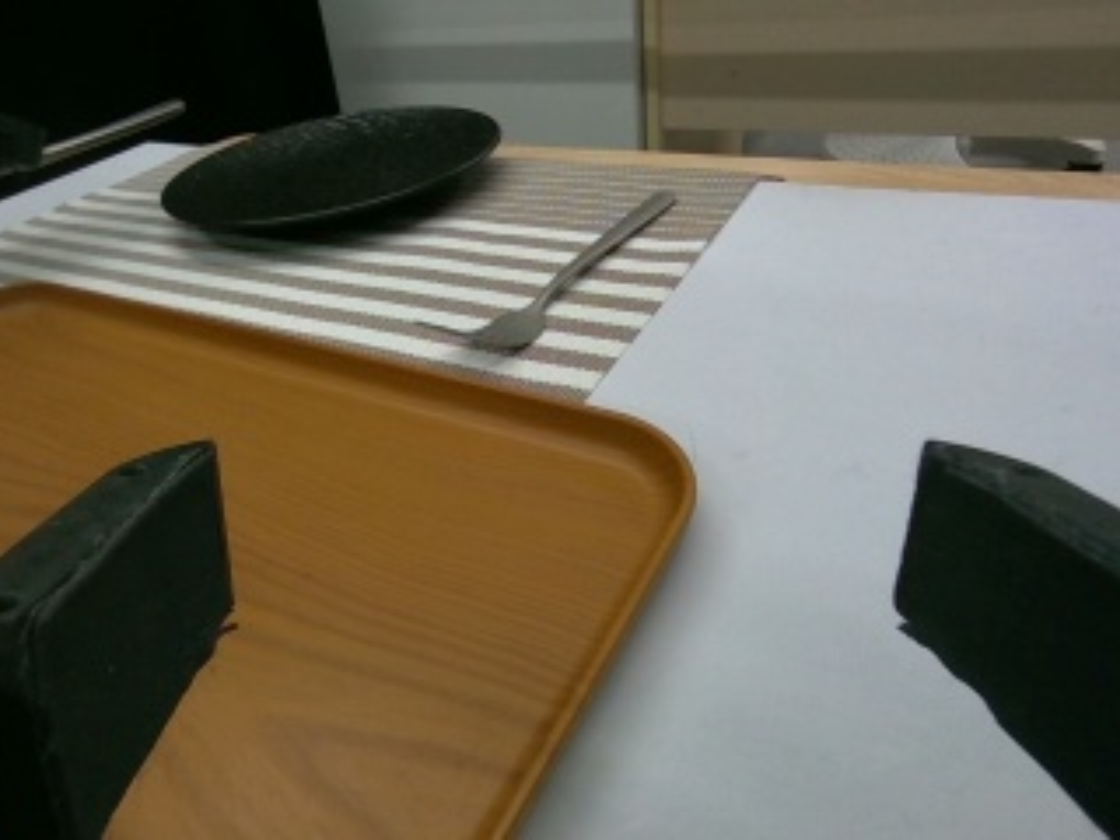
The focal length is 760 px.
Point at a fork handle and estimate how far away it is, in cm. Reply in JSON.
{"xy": [659, 201], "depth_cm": 38.6}
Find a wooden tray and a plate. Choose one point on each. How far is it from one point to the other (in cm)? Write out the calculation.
Wooden tray: pixel (460, 512), depth ≈ 21.8 cm
Plate: pixel (320, 169), depth ≈ 49.2 cm
Gap in the image plane ≈ 21.4 cm
Depth gap = 49.2 - 21.8 = 27.4 cm
Distance = √(gap in the image plane² + depth gap²) = √(21.4² + 27.4²) = 34.8 cm
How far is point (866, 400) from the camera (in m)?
0.240
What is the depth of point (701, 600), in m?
0.186
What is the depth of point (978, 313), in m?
0.271
